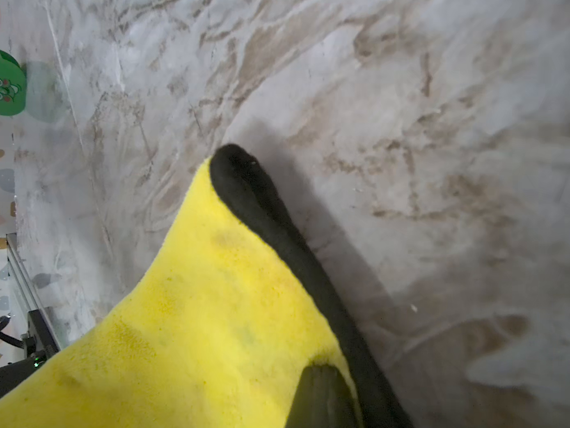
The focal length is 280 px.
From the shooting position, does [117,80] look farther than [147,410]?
Yes

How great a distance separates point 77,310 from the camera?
0.301 meters

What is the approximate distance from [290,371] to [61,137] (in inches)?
12.60

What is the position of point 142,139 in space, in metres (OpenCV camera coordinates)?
(-0.086, -0.042, 0.185)

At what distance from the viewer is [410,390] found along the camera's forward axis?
0.250 ft

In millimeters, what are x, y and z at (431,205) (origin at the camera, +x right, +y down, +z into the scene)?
(40, -2, 71)

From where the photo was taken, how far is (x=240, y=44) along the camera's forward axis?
0.120 meters

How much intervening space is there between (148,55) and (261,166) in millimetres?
112

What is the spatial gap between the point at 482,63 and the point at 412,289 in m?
0.057

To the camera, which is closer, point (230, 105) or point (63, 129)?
point (230, 105)

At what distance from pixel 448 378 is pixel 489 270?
31 millimetres

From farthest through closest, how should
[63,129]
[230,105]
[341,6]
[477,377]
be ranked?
[63,129]
[230,105]
[341,6]
[477,377]

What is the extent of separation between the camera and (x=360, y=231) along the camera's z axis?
0.282ft

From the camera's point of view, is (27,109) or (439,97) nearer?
(439,97)

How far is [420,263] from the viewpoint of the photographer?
7.3cm

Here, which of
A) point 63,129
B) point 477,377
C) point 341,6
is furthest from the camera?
point 63,129

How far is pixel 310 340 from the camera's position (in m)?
0.087

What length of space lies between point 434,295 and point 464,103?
1.87 inches

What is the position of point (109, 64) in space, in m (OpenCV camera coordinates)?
(-0.119, -0.096, 0.213)

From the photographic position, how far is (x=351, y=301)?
89mm

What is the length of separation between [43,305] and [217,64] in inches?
16.96

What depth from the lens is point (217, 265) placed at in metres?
0.116

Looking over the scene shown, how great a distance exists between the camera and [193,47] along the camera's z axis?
143 mm
